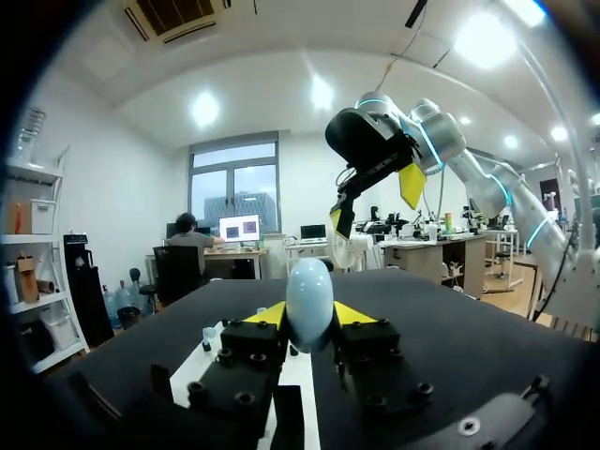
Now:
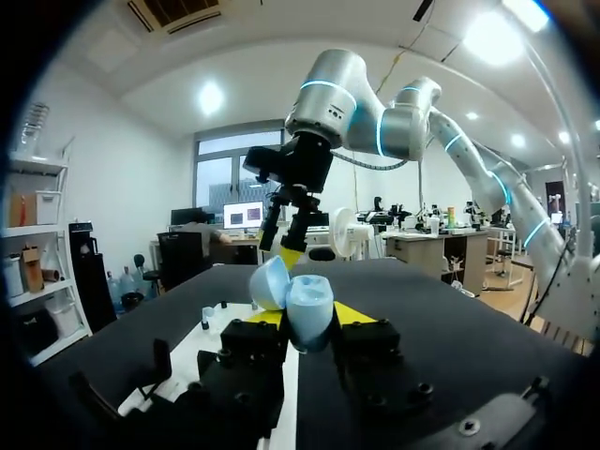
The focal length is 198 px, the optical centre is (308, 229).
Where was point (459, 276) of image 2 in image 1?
[459, 281]
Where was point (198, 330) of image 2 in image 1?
[199, 352]
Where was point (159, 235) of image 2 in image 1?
[155, 249]
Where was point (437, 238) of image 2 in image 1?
[435, 245]
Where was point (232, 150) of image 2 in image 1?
[226, 163]
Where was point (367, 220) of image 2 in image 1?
[365, 230]
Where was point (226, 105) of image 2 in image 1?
[221, 117]
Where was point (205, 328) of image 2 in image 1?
[207, 350]
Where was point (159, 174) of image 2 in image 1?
[154, 187]
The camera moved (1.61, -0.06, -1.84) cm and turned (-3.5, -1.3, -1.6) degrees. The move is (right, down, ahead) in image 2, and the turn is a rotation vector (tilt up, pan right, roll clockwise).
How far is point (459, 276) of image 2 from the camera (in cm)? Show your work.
Same point in image 1: (459, 281)
Lens distortion: too large to triangulate
Estimated depth ≈ 140.0 cm
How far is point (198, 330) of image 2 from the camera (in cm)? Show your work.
Same point in image 1: (199, 352)
Lens distortion: too large to triangulate
Estimated depth ≈ 22.8 cm
